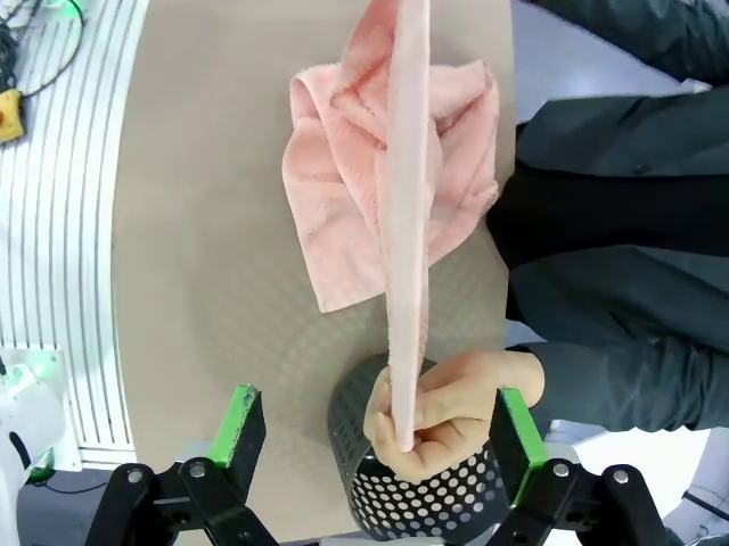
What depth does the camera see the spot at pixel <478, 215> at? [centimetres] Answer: 59.4 centimetres
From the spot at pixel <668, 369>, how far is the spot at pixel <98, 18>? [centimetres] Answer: 99.0 centimetres
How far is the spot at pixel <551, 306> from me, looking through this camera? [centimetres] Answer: 60.9 centimetres
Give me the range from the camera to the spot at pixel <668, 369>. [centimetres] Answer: 34.8 centimetres
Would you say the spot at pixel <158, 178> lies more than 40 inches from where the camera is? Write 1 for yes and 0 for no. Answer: 0
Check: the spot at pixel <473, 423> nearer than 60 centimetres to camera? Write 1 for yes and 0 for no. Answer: 1
